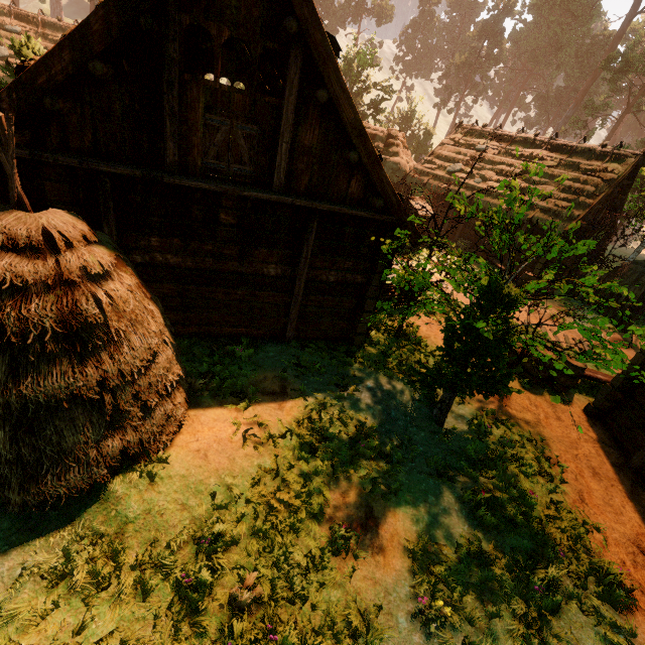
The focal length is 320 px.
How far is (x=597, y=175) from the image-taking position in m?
18.6

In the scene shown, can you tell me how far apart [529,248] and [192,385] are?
21148 millimetres

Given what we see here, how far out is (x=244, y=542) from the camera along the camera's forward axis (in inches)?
181

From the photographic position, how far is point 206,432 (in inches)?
213

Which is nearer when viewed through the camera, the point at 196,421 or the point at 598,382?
the point at 196,421

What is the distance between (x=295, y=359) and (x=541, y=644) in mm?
6295

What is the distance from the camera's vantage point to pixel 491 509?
577cm

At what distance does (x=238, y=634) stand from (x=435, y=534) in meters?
3.22

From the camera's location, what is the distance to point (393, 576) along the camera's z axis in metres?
4.64

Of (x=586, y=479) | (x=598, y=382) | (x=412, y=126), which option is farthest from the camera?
(x=412, y=126)

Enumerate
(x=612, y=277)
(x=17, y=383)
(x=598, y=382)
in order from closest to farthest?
(x=17, y=383) → (x=598, y=382) → (x=612, y=277)

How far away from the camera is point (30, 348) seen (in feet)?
11.2

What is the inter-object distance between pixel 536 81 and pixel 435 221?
74.6 meters

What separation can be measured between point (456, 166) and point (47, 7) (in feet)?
300

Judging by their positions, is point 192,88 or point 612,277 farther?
point 612,277

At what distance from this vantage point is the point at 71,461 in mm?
3875

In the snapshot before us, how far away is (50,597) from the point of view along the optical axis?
3549 millimetres

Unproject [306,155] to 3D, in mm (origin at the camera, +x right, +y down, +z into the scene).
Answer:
(-331, -3537, 6840)

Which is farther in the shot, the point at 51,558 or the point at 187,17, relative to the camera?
the point at 187,17

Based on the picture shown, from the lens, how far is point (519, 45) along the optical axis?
52031 mm

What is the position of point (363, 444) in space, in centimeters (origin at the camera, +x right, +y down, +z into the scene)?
(80, 239, 629)

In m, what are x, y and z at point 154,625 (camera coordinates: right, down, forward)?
(-1.87, 3.38, 3.60)

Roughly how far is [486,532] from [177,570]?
482 centimetres
